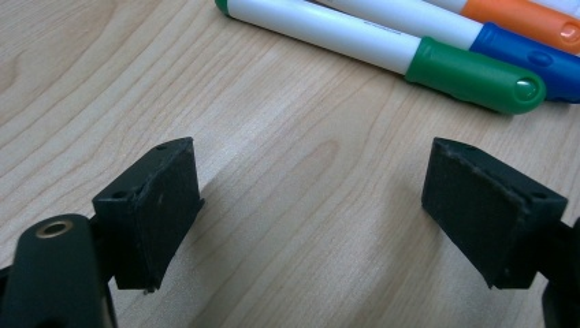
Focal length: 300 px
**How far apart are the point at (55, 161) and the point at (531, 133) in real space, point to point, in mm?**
Just about 180mm.

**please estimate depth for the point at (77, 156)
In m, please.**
I'd say 0.108m.

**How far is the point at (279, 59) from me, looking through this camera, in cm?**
The depth is 12.8cm.

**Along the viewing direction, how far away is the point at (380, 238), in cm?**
I'd estimate 9.8cm.

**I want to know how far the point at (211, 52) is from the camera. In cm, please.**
I'd estimate 12.9cm.

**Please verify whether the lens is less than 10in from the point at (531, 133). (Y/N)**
Y.

